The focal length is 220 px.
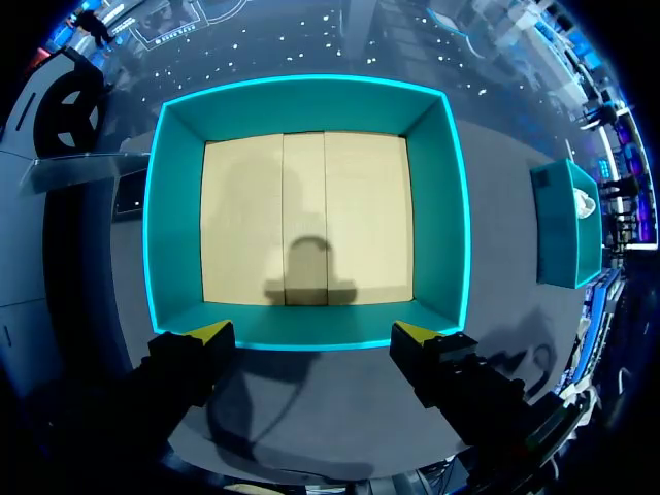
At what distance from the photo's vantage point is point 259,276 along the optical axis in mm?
331

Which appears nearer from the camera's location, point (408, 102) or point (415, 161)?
point (408, 102)

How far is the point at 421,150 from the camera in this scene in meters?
0.287

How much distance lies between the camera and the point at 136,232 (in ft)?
1.065

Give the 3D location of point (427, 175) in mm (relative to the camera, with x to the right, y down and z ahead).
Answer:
(152, -103, 280)

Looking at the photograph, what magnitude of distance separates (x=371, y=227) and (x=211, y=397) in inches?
18.42

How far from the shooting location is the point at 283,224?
331 mm

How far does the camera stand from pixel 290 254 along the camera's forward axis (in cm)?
33.2

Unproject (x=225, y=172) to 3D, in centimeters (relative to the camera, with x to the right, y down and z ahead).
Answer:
(-16.2, -12.4, 32.4)

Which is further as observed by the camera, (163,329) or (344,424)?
(344,424)

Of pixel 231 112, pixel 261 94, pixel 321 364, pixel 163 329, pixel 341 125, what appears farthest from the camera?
pixel 321 364

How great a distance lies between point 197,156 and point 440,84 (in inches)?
20.77

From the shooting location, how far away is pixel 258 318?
27.0 centimetres

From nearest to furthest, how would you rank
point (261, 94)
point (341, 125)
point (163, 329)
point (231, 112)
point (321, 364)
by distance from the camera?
point (163, 329)
point (261, 94)
point (231, 112)
point (341, 125)
point (321, 364)

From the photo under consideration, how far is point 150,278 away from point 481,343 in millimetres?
602

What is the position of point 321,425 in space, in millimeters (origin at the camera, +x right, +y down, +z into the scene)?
(-3, 372, 343)

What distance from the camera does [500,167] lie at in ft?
1.138

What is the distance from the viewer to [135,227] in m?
0.324

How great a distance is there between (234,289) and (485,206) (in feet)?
1.624

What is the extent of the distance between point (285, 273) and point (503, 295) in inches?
18.37

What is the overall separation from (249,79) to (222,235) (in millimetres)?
315

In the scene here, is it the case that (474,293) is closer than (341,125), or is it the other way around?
(341,125)

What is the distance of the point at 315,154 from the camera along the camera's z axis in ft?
1.077
